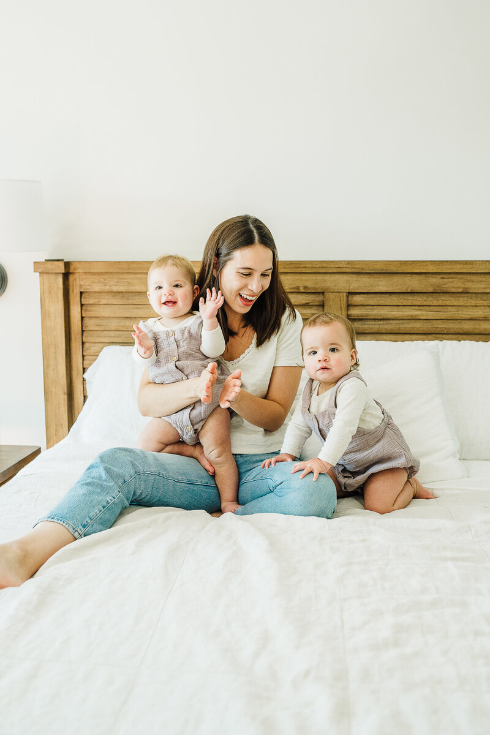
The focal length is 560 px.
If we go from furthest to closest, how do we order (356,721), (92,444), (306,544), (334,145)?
(334,145) → (92,444) → (306,544) → (356,721)

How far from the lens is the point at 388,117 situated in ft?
7.00

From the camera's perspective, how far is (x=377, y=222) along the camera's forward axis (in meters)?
2.18

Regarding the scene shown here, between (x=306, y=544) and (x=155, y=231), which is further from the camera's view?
(x=155, y=231)

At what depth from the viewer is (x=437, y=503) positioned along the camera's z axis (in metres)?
1.41

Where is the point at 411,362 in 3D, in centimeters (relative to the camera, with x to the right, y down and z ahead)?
(52, -1, 175)

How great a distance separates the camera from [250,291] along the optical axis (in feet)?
4.89

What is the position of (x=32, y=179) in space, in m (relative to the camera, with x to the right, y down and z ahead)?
(-0.86, -0.77, 2.28)

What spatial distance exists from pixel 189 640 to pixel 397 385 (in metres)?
1.12

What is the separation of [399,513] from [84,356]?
145cm

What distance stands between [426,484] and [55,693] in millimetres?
1147

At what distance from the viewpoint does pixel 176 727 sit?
2.07 feet

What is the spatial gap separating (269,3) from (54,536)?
2.03m

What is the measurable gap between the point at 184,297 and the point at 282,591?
0.88 metres

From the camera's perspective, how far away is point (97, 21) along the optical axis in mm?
2178

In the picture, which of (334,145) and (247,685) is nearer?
(247,685)

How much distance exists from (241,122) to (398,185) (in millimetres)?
657

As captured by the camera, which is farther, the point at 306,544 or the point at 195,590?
the point at 306,544

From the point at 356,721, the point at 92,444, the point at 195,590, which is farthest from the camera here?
the point at 92,444

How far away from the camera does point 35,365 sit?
7.79 feet

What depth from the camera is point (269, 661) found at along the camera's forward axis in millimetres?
730

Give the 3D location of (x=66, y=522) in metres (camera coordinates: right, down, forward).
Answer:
(-0.35, 0.30, 1.08)

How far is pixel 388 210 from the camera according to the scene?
7.13 ft
